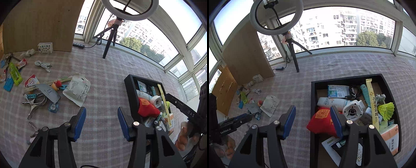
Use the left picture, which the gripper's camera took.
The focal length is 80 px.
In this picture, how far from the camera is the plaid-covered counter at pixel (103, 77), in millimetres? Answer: approx. 331 mm
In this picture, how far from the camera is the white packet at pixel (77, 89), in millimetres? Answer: approx. 240 mm
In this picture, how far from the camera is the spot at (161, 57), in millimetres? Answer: approx. 590 mm
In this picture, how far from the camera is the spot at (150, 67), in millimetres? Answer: approx. 569 mm
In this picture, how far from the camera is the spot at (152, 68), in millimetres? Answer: approx. 576 mm
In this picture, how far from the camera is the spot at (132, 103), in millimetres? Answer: approx. 297 mm
